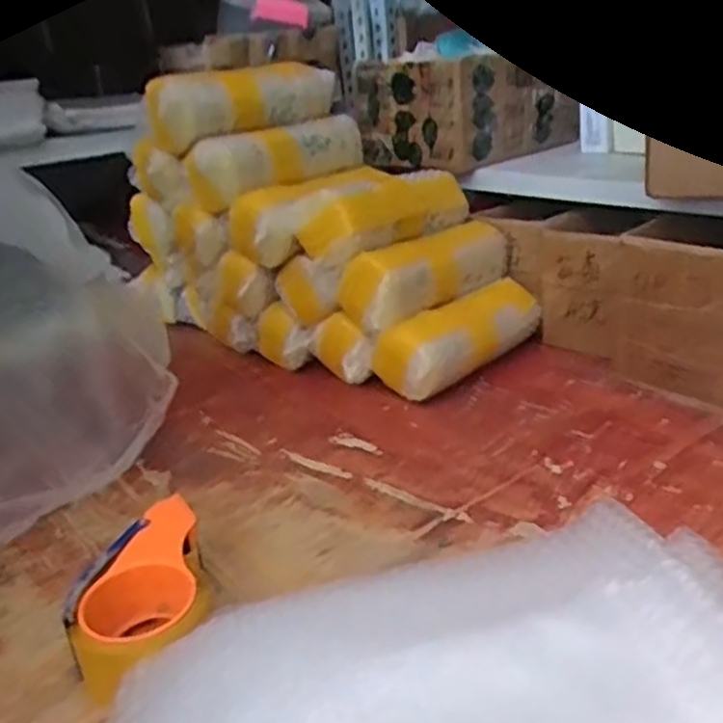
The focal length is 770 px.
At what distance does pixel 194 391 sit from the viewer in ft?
3.150

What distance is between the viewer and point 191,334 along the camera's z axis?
1155mm

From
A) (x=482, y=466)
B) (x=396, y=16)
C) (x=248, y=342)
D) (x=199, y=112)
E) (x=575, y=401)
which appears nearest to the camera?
(x=482, y=466)

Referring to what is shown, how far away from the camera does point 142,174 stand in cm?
104.9

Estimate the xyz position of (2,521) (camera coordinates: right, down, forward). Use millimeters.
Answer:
(-312, 139, 666)

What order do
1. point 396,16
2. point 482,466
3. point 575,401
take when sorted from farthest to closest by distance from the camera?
point 396,16 > point 575,401 > point 482,466

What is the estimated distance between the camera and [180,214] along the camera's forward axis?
102.6 cm

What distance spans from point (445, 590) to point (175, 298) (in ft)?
2.739

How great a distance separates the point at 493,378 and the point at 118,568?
1.745ft

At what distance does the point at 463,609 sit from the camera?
0.450 m

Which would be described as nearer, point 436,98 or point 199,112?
point 199,112

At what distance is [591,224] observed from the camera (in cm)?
103.5

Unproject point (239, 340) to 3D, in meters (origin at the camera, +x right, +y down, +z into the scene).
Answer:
(-0.168, -0.029, 1.057)

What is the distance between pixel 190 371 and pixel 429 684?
0.685 meters

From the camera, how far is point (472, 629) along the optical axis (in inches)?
17.11

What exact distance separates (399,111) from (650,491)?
0.708 metres

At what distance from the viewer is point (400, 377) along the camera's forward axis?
908mm

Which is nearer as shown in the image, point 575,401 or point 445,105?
point 575,401

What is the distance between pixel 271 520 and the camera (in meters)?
0.700

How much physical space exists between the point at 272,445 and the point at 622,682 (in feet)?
1.628

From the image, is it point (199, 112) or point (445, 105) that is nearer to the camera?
point (199, 112)

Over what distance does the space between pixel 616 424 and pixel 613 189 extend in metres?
0.438

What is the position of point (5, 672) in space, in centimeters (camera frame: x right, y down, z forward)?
(-25.5, 22.3, 55.0)
